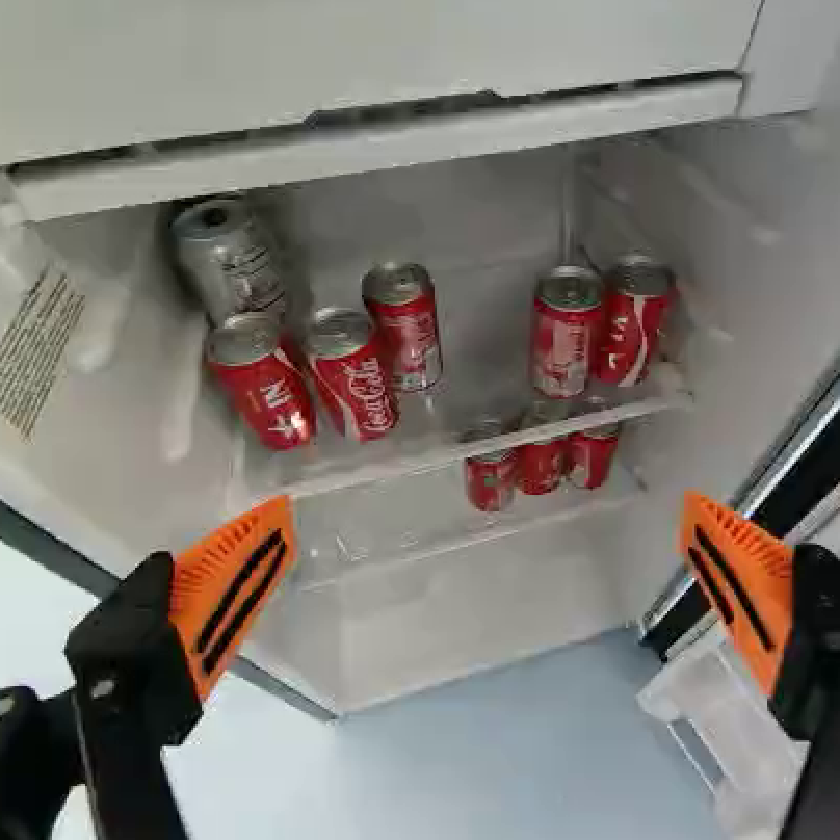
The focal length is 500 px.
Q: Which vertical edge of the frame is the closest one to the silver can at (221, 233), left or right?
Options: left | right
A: left
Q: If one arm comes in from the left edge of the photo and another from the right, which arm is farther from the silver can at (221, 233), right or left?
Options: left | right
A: right
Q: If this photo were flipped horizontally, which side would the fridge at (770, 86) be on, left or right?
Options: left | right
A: left
